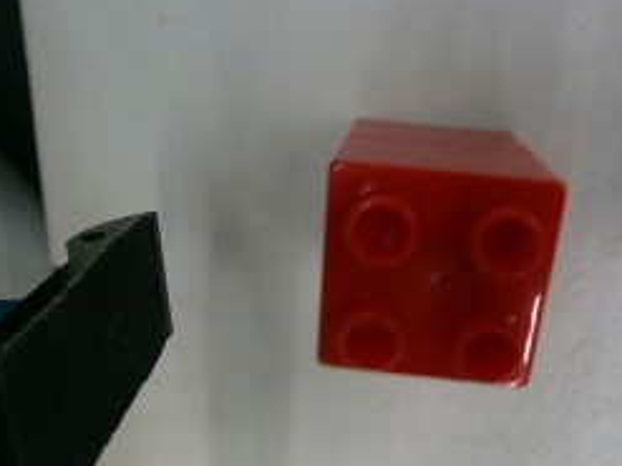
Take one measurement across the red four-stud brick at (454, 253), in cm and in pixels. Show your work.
True size ≈ 3.5 cm
Endpoints: (326, 239), (551, 264)
Size in pixels = sqrt((551 - 326)^2 + (264 - 239)^2) = 226 px
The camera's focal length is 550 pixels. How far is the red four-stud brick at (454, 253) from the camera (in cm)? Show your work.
Distance from the camera = focal length * true size / size in pixels = 550 * 3.5 / 226 = 8.5 cm
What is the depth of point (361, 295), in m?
0.088
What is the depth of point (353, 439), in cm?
12.9
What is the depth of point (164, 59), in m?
0.106
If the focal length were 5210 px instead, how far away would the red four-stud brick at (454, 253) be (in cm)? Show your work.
Distance from the camera = focal length * true size / size in pixels = 5210 * 3.5 / 226 = 80.7 cm
